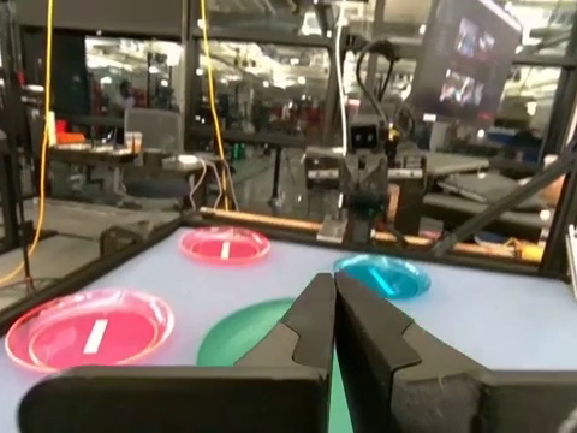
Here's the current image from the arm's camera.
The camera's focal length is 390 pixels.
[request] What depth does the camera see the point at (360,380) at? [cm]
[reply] 7.6
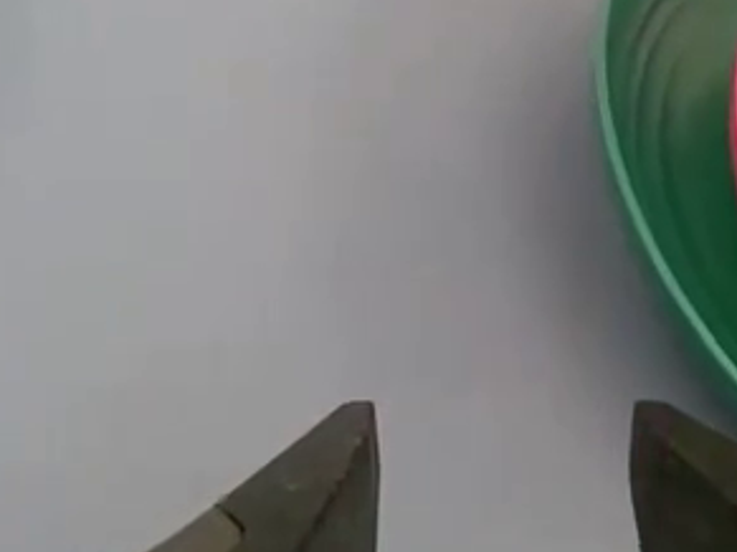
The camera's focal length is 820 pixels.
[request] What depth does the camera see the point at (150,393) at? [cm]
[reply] 20.9
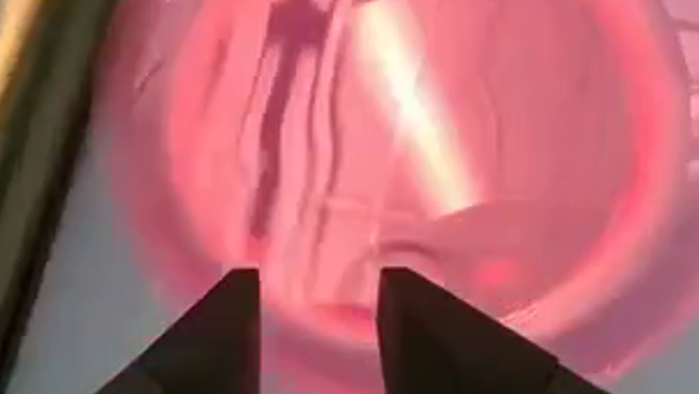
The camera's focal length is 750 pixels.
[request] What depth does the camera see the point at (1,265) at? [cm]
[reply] 17.6
